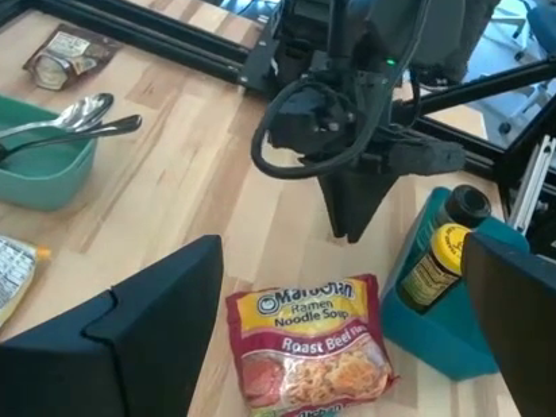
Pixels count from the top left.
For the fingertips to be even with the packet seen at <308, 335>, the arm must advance 20 cm.
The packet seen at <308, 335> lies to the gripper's left.
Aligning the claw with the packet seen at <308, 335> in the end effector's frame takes 1 cm left and 19 cm down.
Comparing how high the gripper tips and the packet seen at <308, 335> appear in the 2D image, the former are higher.
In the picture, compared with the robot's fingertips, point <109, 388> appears lower.
